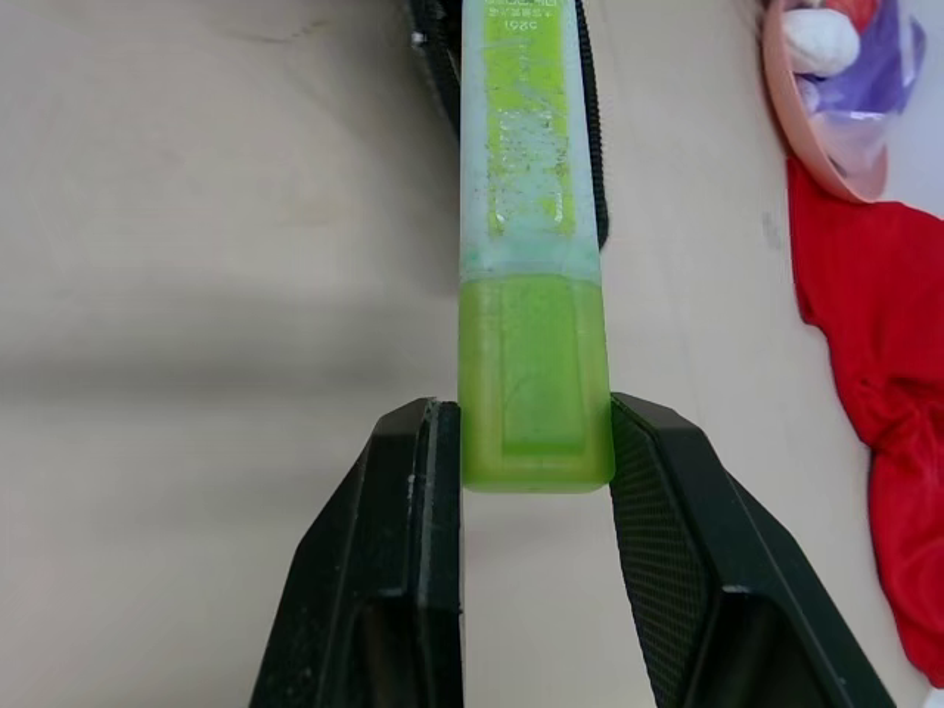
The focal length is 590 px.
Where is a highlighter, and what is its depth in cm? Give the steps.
Pixel: (530, 267)
Endpoints: (460, 248), (602, 243)
Span in the image = √((602 − 460)² + (248 − 243)²) = 142 px
Physical span ≈ 2.5 cm
Distance = focal length × physical span / span in the image = 590 × 2.5 / 142 = 10.4 cm
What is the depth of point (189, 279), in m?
0.177
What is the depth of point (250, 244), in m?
0.191
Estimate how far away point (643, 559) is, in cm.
7.5
